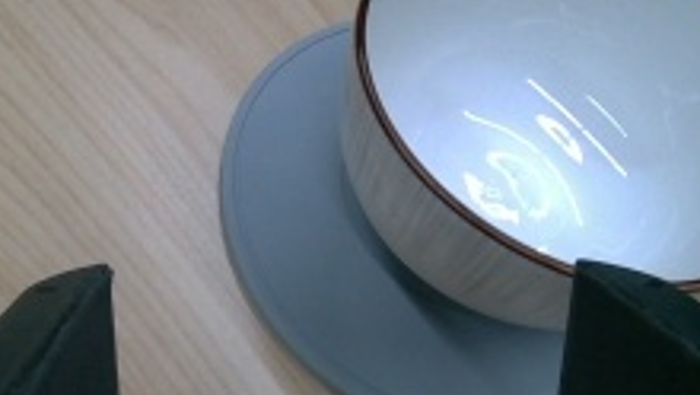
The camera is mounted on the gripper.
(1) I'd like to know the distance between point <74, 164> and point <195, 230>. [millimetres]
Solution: Around 42 mm.
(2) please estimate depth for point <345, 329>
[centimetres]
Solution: 19.6 cm, roughly.
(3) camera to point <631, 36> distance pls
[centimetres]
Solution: That's 20.2 cm.
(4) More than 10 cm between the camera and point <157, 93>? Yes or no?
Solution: yes
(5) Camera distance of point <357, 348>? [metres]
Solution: Its depth is about 0.194 m.
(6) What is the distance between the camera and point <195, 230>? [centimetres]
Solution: I'd estimate 20.4 cm.
